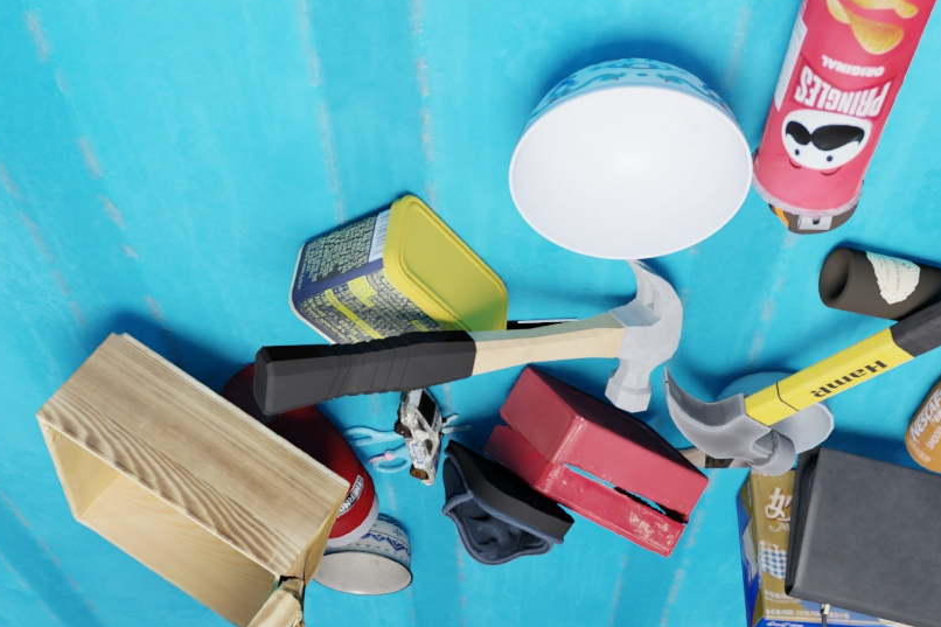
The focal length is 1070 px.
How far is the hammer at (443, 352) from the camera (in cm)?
75.8
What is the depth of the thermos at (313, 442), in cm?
99.4
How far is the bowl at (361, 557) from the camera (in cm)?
118.2
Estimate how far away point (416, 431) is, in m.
0.96
